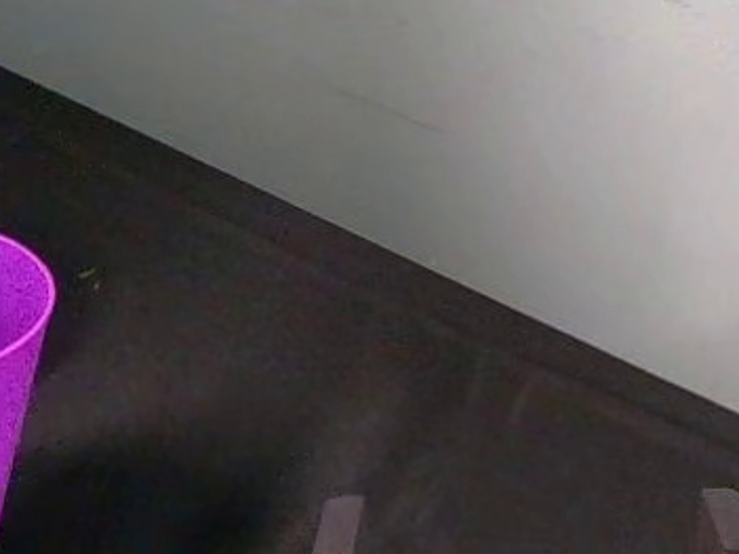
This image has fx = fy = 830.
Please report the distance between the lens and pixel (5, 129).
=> Approx. 451 mm
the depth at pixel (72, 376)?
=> Approx. 330 mm
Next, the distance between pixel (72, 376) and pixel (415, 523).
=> Approx. 140 mm
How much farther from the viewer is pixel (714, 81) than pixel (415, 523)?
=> Approx. 308 mm
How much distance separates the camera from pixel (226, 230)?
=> Approx. 426 mm
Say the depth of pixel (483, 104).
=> Approx. 705 mm
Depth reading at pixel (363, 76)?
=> Approx. 743 mm
